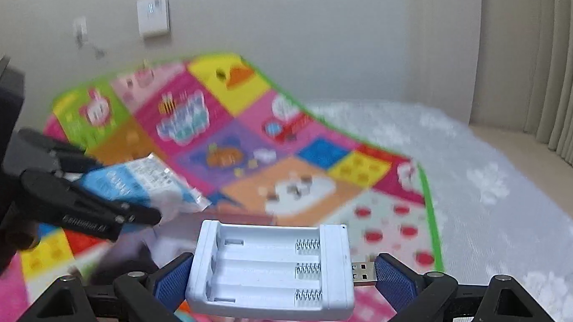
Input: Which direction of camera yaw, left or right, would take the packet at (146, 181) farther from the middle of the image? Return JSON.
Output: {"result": "right"}
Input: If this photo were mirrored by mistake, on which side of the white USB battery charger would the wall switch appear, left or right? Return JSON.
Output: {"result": "right"}
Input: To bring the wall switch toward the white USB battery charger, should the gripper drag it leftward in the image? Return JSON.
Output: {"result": "no"}
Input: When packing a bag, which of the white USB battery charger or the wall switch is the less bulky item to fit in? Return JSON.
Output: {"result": "the white USB battery charger"}
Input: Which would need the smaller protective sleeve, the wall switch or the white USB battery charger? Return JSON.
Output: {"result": "the white USB battery charger"}
